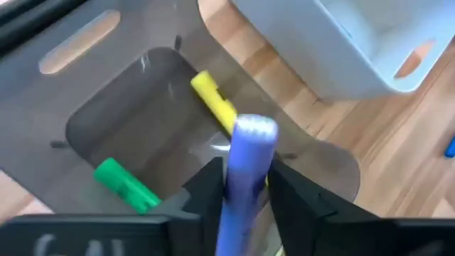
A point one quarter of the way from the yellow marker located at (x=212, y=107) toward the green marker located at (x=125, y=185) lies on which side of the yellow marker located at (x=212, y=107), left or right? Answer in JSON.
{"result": "left"}
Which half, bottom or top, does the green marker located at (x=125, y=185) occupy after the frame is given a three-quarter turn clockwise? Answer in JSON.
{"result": "bottom"}
